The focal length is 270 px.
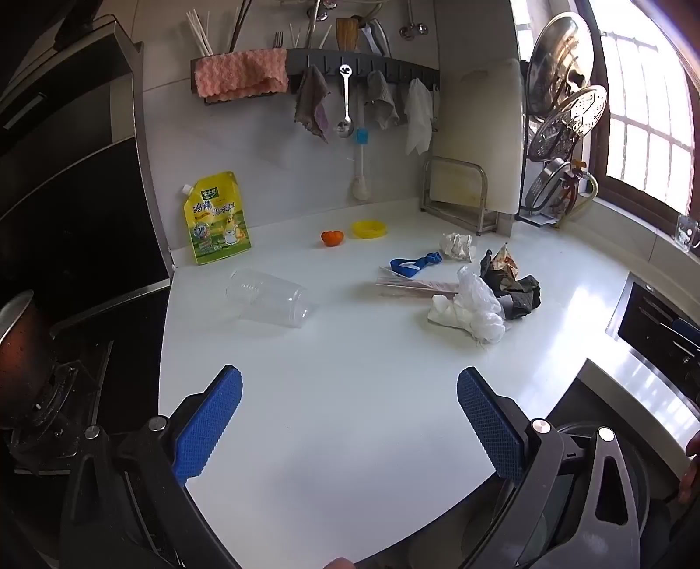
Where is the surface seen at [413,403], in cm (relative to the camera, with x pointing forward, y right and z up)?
(23.4, 6.0, -10.5)

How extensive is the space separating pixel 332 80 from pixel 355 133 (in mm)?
146

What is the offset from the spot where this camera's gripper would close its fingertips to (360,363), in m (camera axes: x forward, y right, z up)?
(0.149, 0.012, -0.041)

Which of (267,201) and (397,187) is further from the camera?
(397,187)

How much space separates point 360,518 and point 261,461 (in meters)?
0.094

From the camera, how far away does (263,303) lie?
1.261ft

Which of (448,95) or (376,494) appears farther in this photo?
(448,95)

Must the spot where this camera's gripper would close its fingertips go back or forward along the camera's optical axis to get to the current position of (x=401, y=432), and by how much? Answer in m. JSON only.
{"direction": "forward", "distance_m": 0.078}

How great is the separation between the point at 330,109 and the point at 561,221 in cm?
76.9

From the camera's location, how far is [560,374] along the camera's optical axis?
0.770 ft

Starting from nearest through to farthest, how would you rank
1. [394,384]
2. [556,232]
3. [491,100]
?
[394,384], [491,100], [556,232]

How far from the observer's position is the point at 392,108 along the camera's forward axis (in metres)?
0.462

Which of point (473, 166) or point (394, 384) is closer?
point (394, 384)

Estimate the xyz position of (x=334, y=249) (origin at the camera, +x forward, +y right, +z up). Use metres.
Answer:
(0.531, -0.031, 0.087)

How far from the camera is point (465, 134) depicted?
53.5 cm

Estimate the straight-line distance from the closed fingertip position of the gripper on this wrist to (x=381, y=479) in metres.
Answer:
0.122

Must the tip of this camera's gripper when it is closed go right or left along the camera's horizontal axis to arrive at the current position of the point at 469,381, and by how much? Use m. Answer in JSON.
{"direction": "right", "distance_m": 0.049}

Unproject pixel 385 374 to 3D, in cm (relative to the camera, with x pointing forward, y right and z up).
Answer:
(26.6, 3.6, -8.4)

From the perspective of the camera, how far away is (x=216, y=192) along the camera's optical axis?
18.91 inches

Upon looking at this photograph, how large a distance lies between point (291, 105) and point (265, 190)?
199mm

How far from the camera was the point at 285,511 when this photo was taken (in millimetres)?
148

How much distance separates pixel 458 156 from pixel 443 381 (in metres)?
0.565

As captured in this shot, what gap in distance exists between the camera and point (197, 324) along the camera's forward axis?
1.110 ft

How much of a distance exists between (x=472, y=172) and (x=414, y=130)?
0.560ft

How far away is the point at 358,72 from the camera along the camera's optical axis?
0.436 meters

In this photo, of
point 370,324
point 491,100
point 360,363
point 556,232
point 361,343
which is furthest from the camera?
point 556,232

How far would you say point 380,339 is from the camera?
1.021 feet
